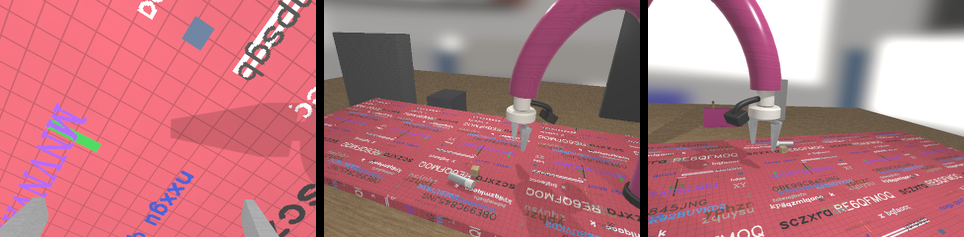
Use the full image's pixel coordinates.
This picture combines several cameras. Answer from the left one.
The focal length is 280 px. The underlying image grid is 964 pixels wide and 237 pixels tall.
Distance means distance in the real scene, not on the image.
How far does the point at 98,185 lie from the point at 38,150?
40mm

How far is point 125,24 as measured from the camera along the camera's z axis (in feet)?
0.430

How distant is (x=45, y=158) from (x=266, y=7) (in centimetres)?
14.2

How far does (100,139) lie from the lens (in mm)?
158

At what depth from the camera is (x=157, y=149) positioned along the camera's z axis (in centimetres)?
15.8

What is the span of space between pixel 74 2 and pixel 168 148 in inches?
3.43

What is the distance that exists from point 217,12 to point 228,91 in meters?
0.039

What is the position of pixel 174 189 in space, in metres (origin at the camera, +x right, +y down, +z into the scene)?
(0.010, 0.043, 0.170)

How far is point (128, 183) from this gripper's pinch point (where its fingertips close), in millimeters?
74

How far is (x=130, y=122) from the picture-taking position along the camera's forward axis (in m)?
0.152

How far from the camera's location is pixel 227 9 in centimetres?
12.5

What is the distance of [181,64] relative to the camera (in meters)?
0.137

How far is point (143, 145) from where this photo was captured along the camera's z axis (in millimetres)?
158

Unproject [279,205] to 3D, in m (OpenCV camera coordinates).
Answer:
(0.077, 0.055, 0.170)

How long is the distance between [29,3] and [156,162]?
0.333 feet

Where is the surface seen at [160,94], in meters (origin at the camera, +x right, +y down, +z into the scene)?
(0.002, -0.012, 0.145)

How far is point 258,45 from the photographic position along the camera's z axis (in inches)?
5.14

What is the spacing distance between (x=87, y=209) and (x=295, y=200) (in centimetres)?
13.1

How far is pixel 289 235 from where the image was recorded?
180 millimetres
